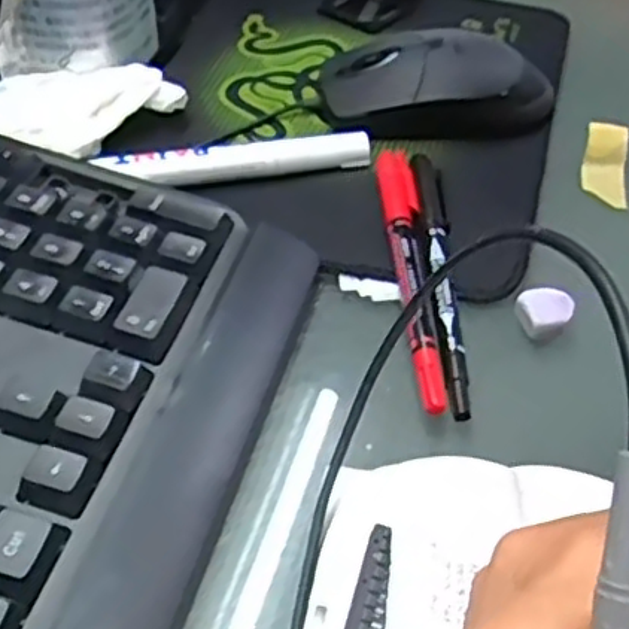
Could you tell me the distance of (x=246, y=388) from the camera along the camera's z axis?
30.7 centimetres

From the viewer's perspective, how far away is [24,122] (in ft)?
1.31

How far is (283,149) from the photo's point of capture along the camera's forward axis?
0.39 meters

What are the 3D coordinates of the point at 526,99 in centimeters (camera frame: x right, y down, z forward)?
(10.6, -10.6, 43.5)

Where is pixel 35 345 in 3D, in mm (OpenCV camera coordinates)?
(-91, 11, 292)

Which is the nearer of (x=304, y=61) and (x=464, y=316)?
(x=464, y=316)

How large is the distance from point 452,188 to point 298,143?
0.07 meters

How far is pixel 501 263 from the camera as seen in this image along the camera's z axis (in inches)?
14.08

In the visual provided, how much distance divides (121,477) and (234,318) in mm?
82

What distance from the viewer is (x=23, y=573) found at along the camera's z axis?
0.764 feet

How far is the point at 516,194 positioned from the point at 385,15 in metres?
0.17

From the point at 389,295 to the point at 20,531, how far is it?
16.8 centimetres

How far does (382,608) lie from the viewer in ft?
0.78

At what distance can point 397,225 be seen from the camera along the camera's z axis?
36.2 cm

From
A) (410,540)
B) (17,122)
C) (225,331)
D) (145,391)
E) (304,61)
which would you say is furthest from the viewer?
(304,61)

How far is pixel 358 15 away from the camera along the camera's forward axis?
511 mm

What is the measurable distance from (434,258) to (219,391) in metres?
0.11

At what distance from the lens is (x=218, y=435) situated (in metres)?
0.29

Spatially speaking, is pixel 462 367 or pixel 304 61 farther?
pixel 304 61

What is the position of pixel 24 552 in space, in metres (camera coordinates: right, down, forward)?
(-0.078, 0.064, 0.237)

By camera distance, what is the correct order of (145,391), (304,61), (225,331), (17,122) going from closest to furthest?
(145,391) → (225,331) → (17,122) → (304,61)

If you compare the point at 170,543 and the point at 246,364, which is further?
the point at 246,364

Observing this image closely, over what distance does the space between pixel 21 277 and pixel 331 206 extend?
0.452 feet
